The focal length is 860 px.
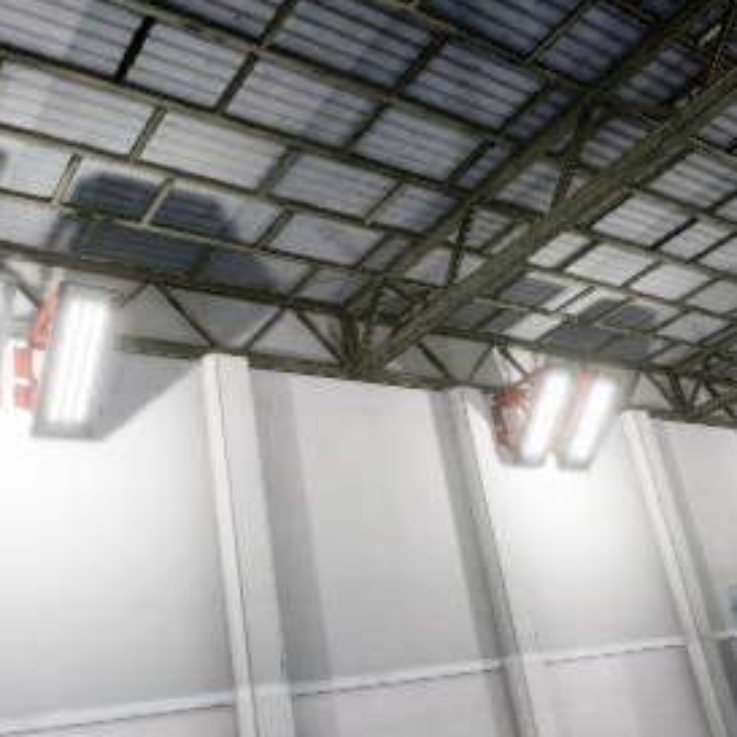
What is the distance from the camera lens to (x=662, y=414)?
15.8m

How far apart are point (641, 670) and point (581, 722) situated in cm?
162

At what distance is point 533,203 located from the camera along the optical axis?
10.8m

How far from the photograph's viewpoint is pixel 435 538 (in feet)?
37.6

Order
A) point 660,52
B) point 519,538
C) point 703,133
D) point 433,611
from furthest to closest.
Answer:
1. point 519,538
2. point 433,611
3. point 703,133
4. point 660,52

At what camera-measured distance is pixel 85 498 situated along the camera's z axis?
9044mm

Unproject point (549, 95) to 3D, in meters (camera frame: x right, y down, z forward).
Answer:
(1.89, -2.77, 9.01)

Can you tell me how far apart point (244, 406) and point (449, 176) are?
3594mm

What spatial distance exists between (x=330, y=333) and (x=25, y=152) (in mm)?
4710

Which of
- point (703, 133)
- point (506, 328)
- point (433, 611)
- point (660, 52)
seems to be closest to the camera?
point (660, 52)

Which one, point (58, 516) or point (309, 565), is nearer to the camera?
point (58, 516)

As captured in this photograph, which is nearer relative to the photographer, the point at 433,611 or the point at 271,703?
the point at 271,703

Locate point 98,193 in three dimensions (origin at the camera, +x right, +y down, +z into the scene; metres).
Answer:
(-2.80, -1.80, 9.34)

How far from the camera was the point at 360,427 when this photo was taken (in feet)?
37.9

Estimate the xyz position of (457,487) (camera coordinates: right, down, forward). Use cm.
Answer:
(129, 172, 1208)

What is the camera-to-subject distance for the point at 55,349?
29.0 feet

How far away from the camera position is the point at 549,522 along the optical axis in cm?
1283

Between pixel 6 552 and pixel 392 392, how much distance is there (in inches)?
219

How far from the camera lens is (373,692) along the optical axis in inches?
390

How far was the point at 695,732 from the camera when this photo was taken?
12623 mm

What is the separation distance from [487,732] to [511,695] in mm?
661

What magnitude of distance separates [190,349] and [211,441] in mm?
1222

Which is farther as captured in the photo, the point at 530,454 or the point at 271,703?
the point at 530,454
